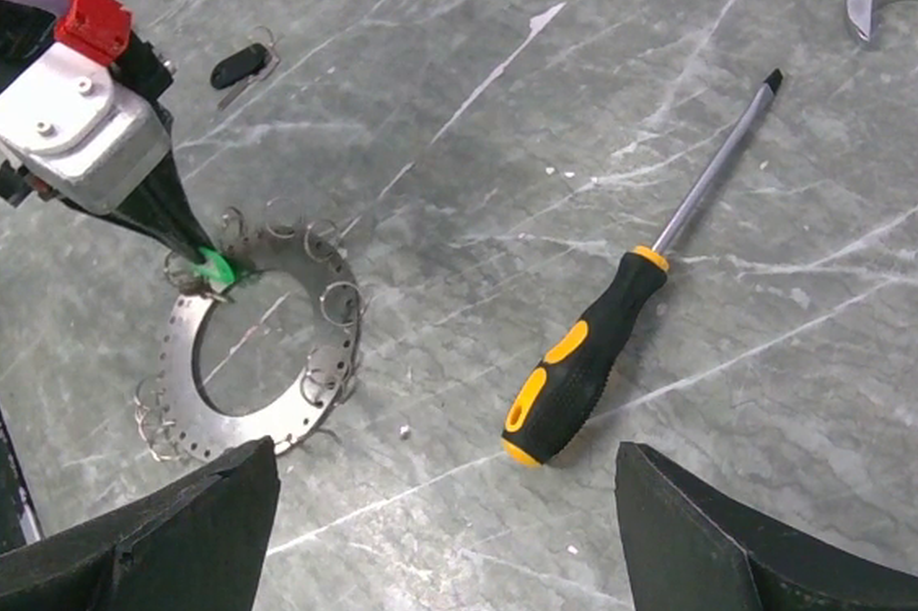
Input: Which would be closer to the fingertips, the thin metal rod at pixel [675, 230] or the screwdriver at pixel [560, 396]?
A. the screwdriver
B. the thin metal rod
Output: A
